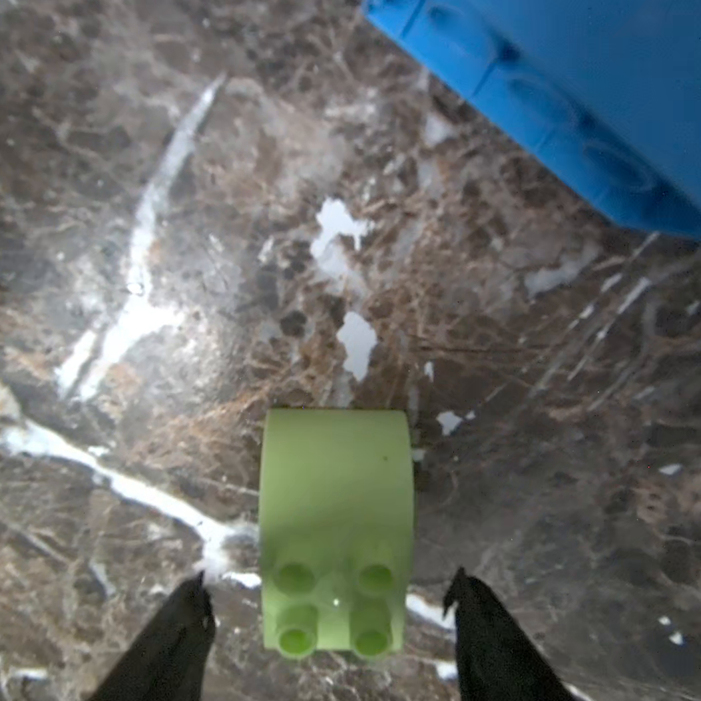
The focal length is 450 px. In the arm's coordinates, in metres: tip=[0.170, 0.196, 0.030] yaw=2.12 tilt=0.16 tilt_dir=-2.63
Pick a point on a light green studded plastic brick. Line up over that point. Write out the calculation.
Light green studded plastic brick: pixel (334, 455)
Spot straight below the gripper: (329, 596)
Error right in the picture ≈ 0.001 m
Error up in the picture ≈ 0.028 m
Picture right, in the arm's axes = (cos(yaw), sin(yaw)) = (cos(2.12), sin(2.12)) = (-0.522, 0.853)
Picture up, in the arm's axes = (-sin(yaw), cos(yaw)) = (-0.853, -0.522)
Move = error right × picture right + error up × picture up = 0.001 × (-0.522, 0.853) + 0.028 × (-0.853, -0.522) = (-0.024, -0.014) m
Goal = tip + move = (0.170, 0.196) + (-0.024, -0.014) = (0.146, 0.182) m
Distance to move = √((-0.024)² + (-0.014)²) = 0.028 m
Lined up before moving (within 0.02 m)? 0.028 ≥ 0.02, so no
